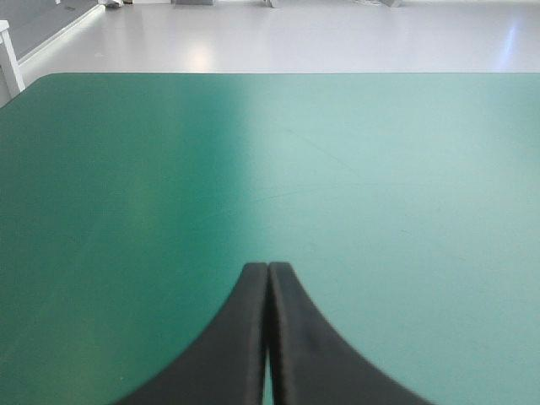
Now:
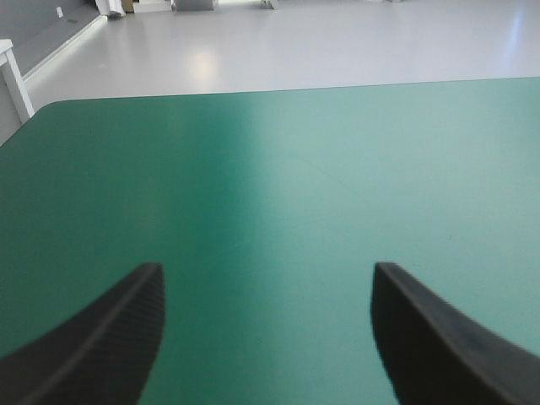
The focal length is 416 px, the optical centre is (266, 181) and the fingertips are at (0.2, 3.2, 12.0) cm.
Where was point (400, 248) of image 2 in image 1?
[388, 216]
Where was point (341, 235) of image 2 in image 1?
[331, 203]
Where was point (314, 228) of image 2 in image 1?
[304, 196]
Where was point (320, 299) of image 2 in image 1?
[307, 258]
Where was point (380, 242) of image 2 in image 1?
[369, 210]
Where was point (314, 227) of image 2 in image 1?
[304, 195]
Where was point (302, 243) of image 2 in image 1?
[292, 209]
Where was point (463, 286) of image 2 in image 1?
[449, 251]
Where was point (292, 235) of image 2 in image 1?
[282, 202]
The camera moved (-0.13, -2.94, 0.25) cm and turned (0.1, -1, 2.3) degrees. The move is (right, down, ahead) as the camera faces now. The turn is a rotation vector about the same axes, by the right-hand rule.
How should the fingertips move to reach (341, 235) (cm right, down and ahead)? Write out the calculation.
In image 1: (331, 203)
Lens distortion: small
With the camera's turn undone = (331, 203) rotated by (-0.1, 1, -2.3) degrees = (339, 201)
Shift in y = 201 - 235 = -34 px
Pixels from centre = 201 - 181 = 20 px
Depth = (focal length · move down - pixels from centre · move ahead) / shift = (416 · (-2.94) - 20 · 0.25) / (-34) = (-1223.04 - 5) / (-34) = -1228.04 / (-34) = 36.1 cm
Right of the camera = (x - centre x) · depth / focal length = (341 - 266) · 36.1 / 416 = 6.5 cm
Down from the camera = (y - centre y) · depth / focal length = (235 - 181) · 36.1 / 416 = 4.7 cm
From the fingertips = (right, down, depth) - fingertips = (6.5, 4.7, 36.1) - (0.2, 3.2, 12.0) = (6.3, 1.5, 24.1) cm
Is that point where the fingertips would close? no
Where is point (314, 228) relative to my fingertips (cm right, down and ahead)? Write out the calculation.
In image 1: (304, 196)
Lens distortion: small
With the camera's turn undone = (304, 196) rotated by (-0.1, 1, -2.3) degrees = (312, 195)
Shift in y = 195 - 228 = -33 px
Pixels from centre = 195 - 181 = 14 px
Depth = (focal length · move down - pixels from centre · move ahead) / shift = (416 · (-2.94) - 14 · 0.25) / (-33) = (-1223.04 - 3.5) / (-33) = -1226.54 / (-33) = 37.2 cm
Right of the camera = (x - centre x) · depth / focal length = (314 - 266) · 37.2 / 416 = 4.3 cm
Down from the camera = (y - centre y) · depth / focal length = (228 - 181) · 37.2 / 416 = 4.2 cm
From the fingertips = (right, down, depth) - fingertips = (4.3, 4.2, 37.2) - (0.2, 3.2, 12.0) = (4.1, 1.0, 25.2) cm
Is that point where the fingertips would close? no
